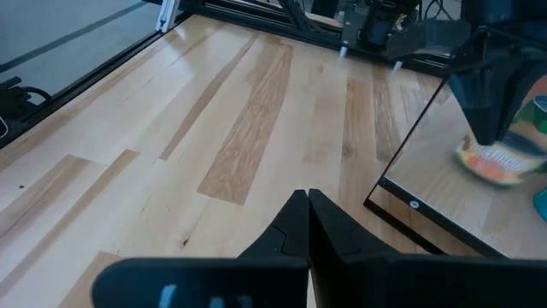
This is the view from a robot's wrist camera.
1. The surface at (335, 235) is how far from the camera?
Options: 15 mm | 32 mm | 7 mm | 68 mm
68 mm
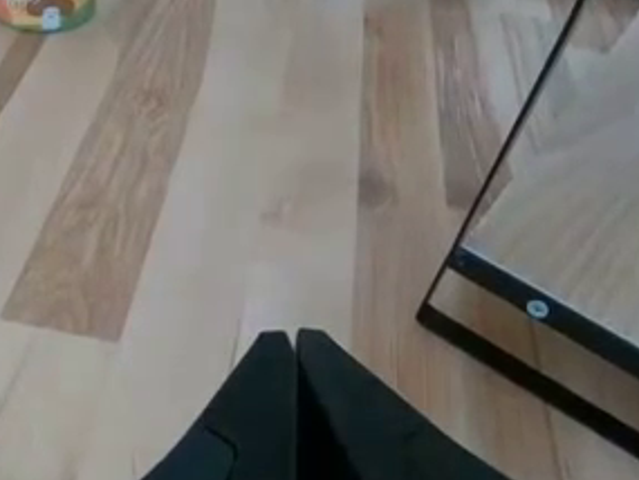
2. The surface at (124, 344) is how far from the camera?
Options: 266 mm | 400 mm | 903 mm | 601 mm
266 mm
